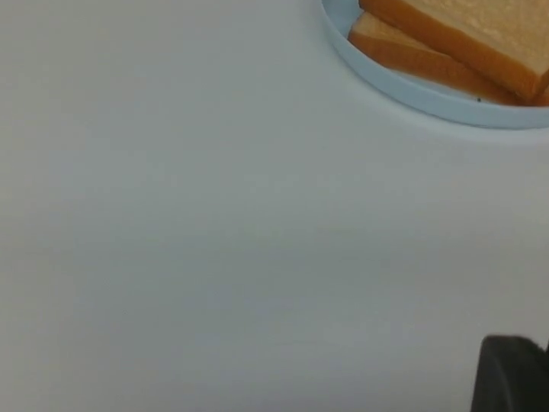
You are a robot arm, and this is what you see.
(1) How far back from the lens is the spot at (432, 387)? No need to be exact. Use a full sentence.
Solution: From where the picture was taken, the spot at (432, 387) is about 25 cm away.
(2) Checking: how far is the spot at (48, 114) from my camera right now? No need to be exact. Use a full sentence.
Solution: Seen from the camera, the spot at (48, 114) lies at a depth of 33 cm.
(3) is the spot at (328, 247) closer than 20 cm to the camera
Solution: no
(4) the camera and the spot at (373, 294) more than 10 cm apart?
Solution: yes
